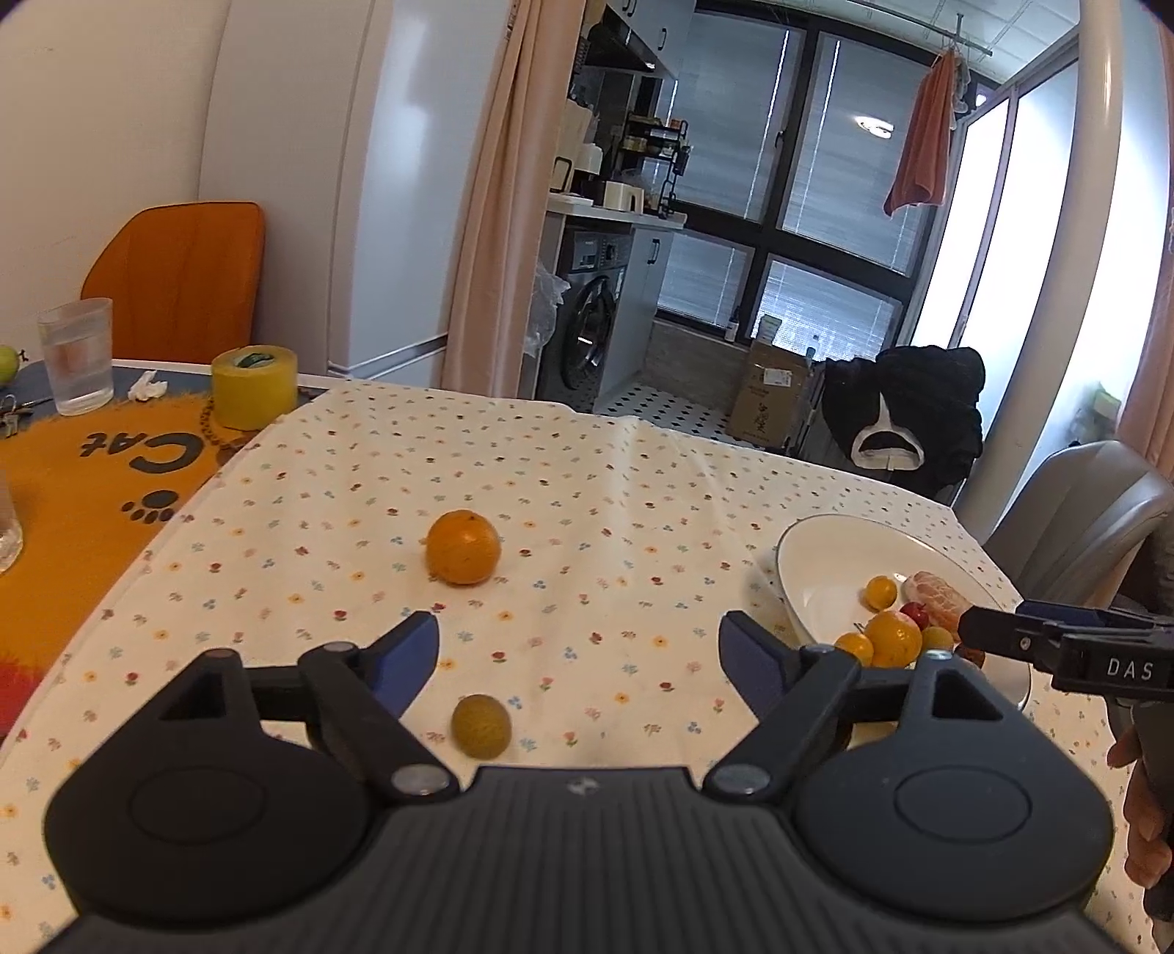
To get the small yellow-brown round fruit at 478,726 sliding away from the yellow tape roll, which side of it do I hit, right or left, camera view?
Answer: left
A point further along the ray from the yellow tape roll past the small yellow-brown round fruit at 478,726 lies on which side of the small yellow-brown round fruit at 478,726, right or left?
Answer: right
To make 'the small yellow-brown round fruit at 478,726 is ___ the camera than the yellow tape roll' false, which would you put in the blank, closer to or farther from?
Answer: farther from
If a sensor reports each object's distance from the lens in meters, which reading would be lower, the small yellow-brown round fruit at 478,726 or the yellow tape roll?
Answer: the small yellow-brown round fruit
If y counts upward from the bottom of the image, does max(y of the yellow tape roll, y of the orange at 462,548) equal the y of the yellow tape roll?
Answer: yes
